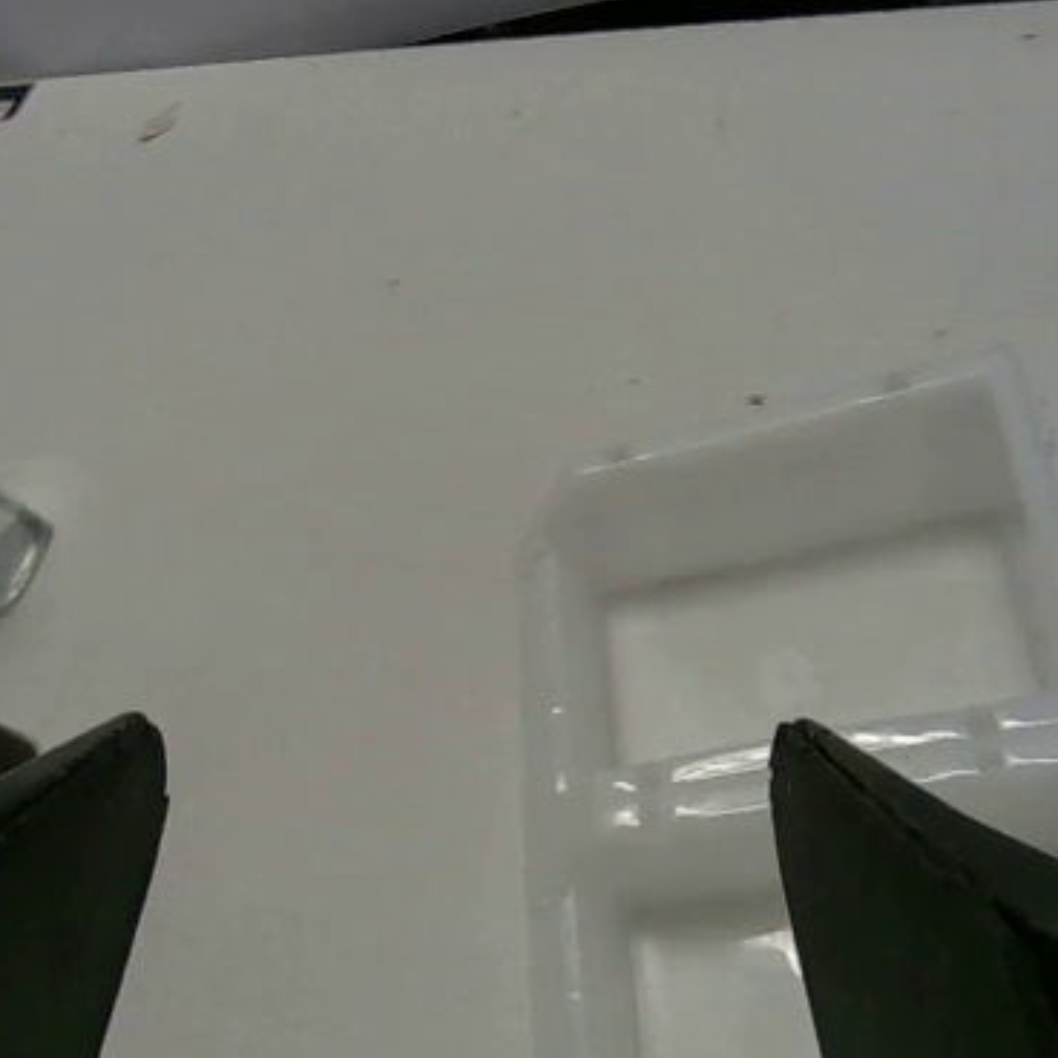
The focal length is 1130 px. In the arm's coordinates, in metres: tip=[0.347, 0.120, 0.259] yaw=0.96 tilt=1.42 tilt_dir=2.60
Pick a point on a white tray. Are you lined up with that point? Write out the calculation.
White tray: at (849, 562)
Spot straight below the gripper: (789, 1035)
Offset right in the image ≈ 0.040 m
Offset up in the image ≈ 0.156 m
Image right, in the arm's axes = (cos(yaw), sin(yaw)) = (cos(0.96), sin(0.96)) = (0.574, 0.819)
Image up, in the arm's axes = (-sin(yaw), cos(yaw)) = (-0.819, 0.574)
Move = offset right · image right + offset up · image up = 0.040 · (0.574, 0.819) + 0.156 · (-0.819, 0.574) = (-0.105, 0.122) m
Goal = tip + move = (0.347, 0.120) + (-0.105, 0.122) = (0.242, 0.242) m
Distance to move = √((-0.105)² + 0.122²) = 0.161 m
Lined up (within 0.02 m)? 0.161 ≥ 0.02, so no
